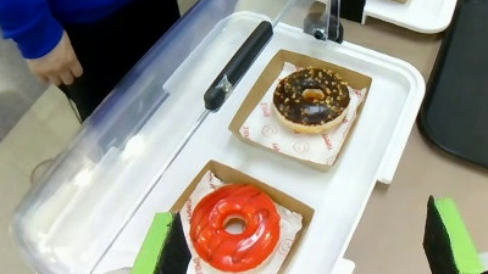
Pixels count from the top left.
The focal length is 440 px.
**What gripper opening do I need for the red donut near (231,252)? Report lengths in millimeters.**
~88 mm

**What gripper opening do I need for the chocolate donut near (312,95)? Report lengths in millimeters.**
~92 mm

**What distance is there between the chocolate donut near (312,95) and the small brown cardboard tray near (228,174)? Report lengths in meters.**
~0.145 m

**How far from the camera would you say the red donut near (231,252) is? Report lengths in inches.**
~15.7 in

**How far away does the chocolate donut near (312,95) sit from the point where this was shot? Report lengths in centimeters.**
~53.6 cm

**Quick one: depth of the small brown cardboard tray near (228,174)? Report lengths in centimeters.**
~46.8 cm

